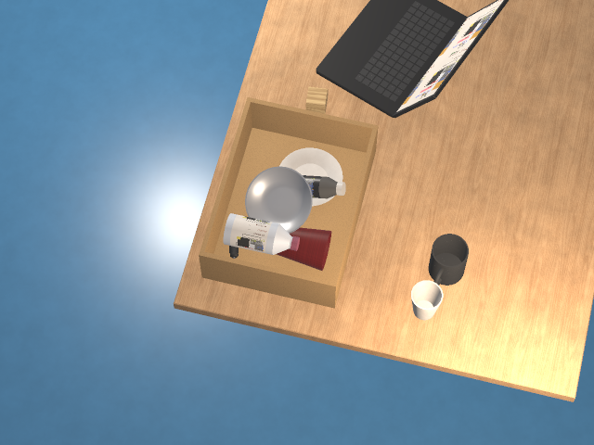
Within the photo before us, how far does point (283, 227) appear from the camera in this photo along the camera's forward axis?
3.234m

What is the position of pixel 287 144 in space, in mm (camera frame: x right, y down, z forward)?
(-22, -180, 3412)

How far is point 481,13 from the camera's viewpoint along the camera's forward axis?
11.329 ft

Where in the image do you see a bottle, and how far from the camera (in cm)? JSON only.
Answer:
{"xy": [258, 235], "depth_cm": 315.1}

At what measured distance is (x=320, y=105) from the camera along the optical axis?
11.184 ft

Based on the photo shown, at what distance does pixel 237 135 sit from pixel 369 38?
456mm

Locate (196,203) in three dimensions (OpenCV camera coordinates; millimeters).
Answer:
(-296, -56, 4384)

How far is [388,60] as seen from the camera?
3.497 m

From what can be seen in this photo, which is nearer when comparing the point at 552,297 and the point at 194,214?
the point at 552,297

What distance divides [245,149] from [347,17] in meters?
0.434

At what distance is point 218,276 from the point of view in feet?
10.641

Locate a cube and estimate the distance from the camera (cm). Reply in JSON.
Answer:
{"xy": [316, 99], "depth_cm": 341.4}

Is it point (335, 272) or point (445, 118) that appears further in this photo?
point (445, 118)

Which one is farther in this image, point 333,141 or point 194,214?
point 194,214

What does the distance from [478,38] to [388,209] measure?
0.431m

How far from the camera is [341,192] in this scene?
3.277m

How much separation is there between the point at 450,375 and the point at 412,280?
3.111 feet

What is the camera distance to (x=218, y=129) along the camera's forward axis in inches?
176.84

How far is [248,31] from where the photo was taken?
15.233ft
